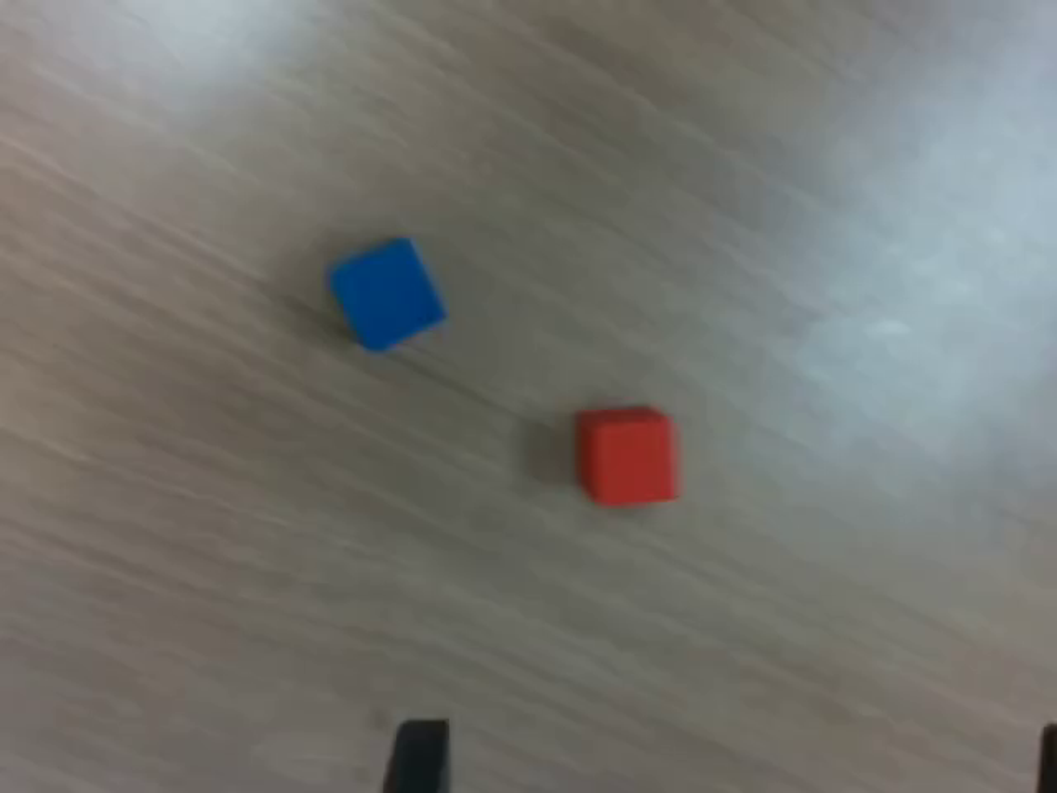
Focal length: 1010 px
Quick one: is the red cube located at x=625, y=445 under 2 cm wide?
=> No
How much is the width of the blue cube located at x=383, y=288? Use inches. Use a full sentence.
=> The real-world width of the blue cube located at x=383, y=288 is close to 1.0 in.
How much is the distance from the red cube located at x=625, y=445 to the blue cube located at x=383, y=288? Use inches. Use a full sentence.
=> In the real scene, the red cube located at x=625, y=445 and the blue cube located at x=383, y=288 are separated by 3.3 in, point to point.
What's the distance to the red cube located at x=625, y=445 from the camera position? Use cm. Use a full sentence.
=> The red cube located at x=625, y=445 lies at roughly 30.1 cm from the camera.
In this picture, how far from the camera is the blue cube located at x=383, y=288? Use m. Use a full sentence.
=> Measured from the camera, the blue cube located at x=383, y=288 is 0.280 m away.
